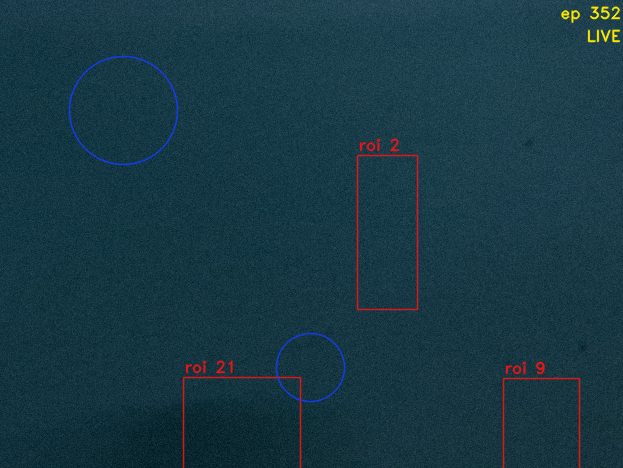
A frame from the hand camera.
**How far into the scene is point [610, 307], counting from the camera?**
Approx. 0.190 m.

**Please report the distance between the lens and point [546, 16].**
Approx. 0.184 m.

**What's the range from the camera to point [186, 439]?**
Approx. 0.190 m.

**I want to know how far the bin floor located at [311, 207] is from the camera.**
Approx. 0.186 m.

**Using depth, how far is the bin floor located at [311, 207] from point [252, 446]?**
Approx. 0.045 m.

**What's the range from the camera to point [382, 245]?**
Approx. 0.187 m.

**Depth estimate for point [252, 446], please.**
Approx. 0.191 m.

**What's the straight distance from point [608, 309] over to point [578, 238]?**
Approx. 0.014 m.

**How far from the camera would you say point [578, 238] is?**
Approx. 0.189 m.

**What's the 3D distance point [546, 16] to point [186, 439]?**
Approx. 0.098 m.

